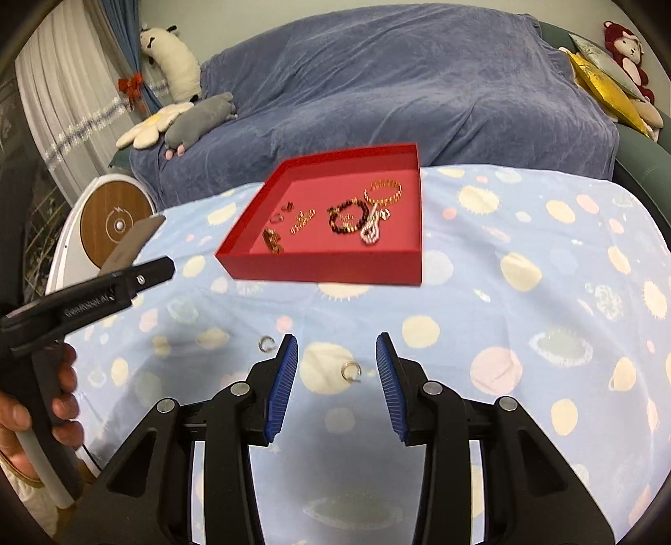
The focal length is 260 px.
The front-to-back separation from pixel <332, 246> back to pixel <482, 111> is 12 in.
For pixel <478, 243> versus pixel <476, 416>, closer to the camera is pixel <476, 416>.
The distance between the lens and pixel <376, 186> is 15 in.
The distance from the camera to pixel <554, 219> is 10 in.
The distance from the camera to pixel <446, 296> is 9 in.
